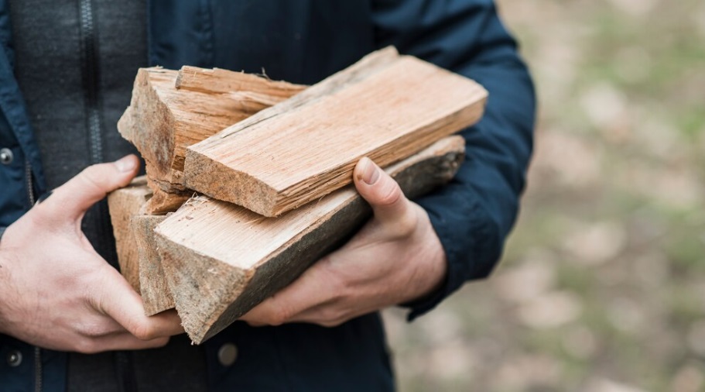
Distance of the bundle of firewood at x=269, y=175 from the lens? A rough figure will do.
29in
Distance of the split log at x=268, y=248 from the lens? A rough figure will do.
29in
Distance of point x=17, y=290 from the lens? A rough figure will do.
32in
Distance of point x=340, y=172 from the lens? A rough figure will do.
31in
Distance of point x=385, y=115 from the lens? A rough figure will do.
34in
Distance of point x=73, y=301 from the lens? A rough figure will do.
32in
